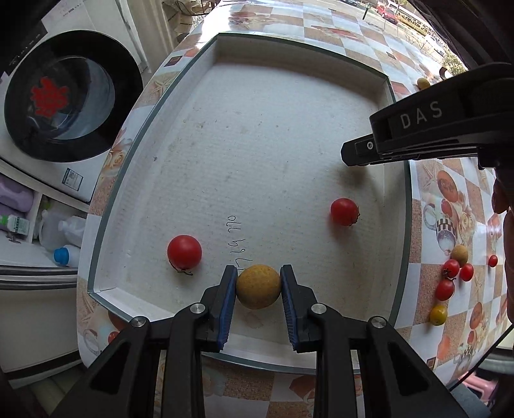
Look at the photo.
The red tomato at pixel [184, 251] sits 0.115 metres from the camera.
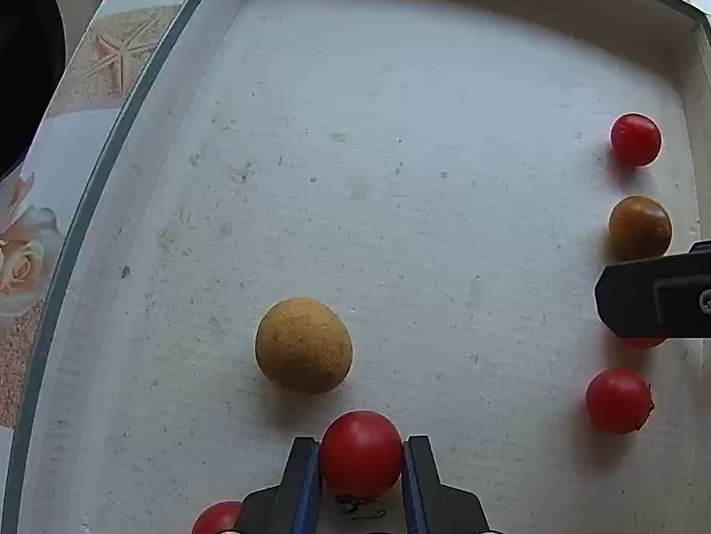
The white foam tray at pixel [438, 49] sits 0.168 metres from the camera.
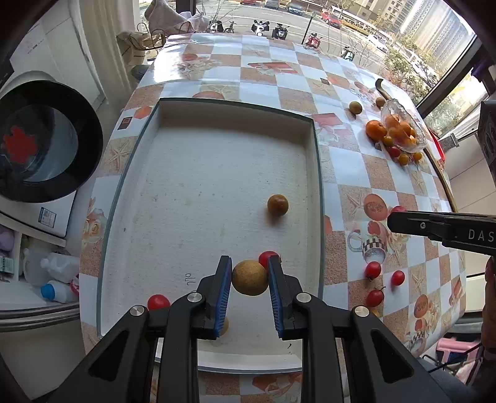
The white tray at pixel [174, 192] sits 0.199 metres from the camera.
